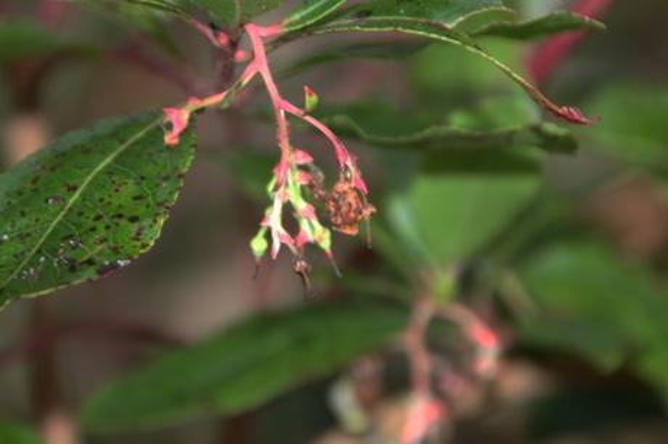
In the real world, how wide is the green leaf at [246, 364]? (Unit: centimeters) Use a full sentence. A gripper closing on the green leaf at [246, 364] needs an opening of about 2.1 cm.
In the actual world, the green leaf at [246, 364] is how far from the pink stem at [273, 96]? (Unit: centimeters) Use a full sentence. Going straight from the green leaf at [246, 364] to the pink stem at [273, 96] covers 15.2 cm.
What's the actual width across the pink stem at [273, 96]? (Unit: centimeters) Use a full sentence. For the pink stem at [273, 96], the width is 0.2 cm.
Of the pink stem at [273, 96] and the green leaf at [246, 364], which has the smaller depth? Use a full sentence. Checking the pink stem at [273, 96] against the green leaf at [246, 364], the one with less depth is the pink stem.
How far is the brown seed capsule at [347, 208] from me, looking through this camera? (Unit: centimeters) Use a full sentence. The brown seed capsule at [347, 208] sits 31.5 cm from the camera.
